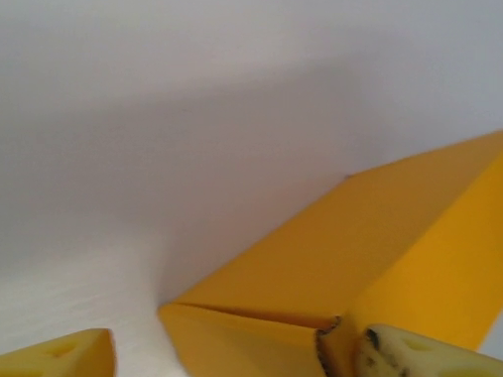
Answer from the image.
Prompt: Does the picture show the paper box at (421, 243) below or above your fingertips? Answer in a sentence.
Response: In the picture, the paper box at (421, 243) is above the fingertips.

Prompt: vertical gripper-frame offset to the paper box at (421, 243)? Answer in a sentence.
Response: It's 1.0 cm up.

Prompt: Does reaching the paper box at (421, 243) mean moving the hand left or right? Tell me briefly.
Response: Confirmed: right.

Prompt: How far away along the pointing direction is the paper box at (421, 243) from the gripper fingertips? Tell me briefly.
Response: Approximately 3.2 cm.

